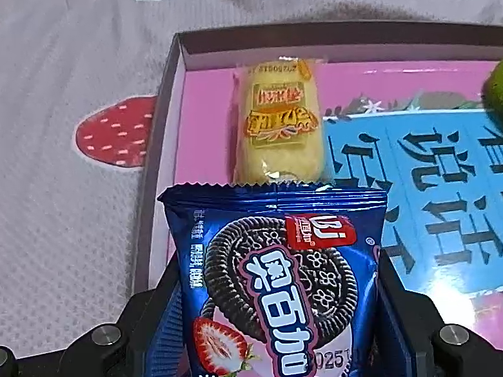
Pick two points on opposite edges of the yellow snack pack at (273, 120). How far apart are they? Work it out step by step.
Actual span ≈ 3.9 cm
Opposite edges: (239, 122), (320, 119)
Apparent span = √((320 - 239)² + (122 - 119)²) = 81 px
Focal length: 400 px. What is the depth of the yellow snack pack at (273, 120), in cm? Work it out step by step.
Depth = focal length · actual span / apparent span = 400 · 3.9 / 81 = 19.3 cm
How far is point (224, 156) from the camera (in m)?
0.209
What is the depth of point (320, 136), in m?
0.189
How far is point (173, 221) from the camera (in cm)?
11.2
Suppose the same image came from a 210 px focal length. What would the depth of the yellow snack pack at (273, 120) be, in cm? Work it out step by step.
Depth = focal length · actual span / apparent span = 210 · 3.9 / 81 = 10.1 cm
